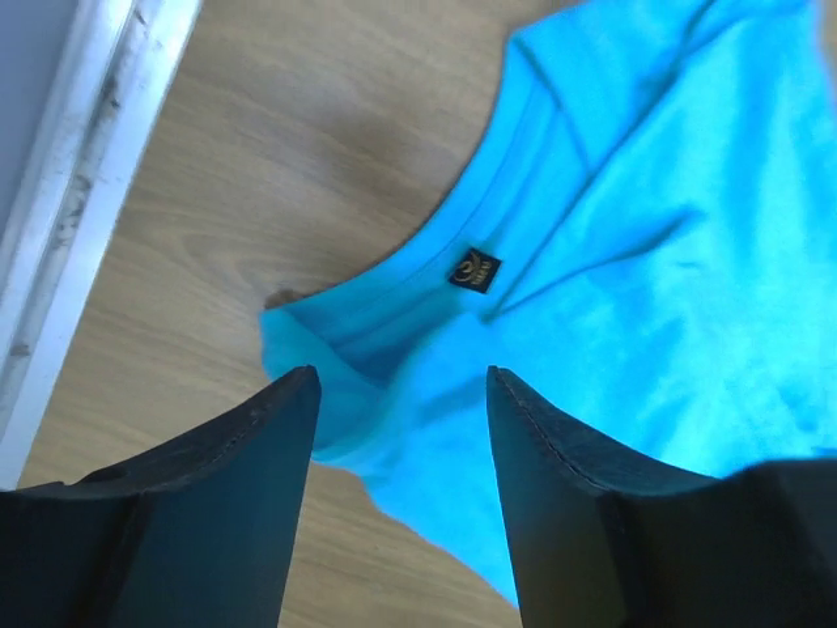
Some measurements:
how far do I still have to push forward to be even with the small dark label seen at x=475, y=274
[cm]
About 6.1 centimetres along the axis.

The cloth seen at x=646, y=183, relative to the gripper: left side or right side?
From what I can see, right.

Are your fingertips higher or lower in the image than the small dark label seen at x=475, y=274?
In the image, the fingertips appear lower than the small dark label seen at x=475, y=274.

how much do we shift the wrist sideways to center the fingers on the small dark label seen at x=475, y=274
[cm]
Maybe 2.7 centimetres to the right.

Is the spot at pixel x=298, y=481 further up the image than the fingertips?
No.

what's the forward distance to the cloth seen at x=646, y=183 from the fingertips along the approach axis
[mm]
Something like 90 millimetres.

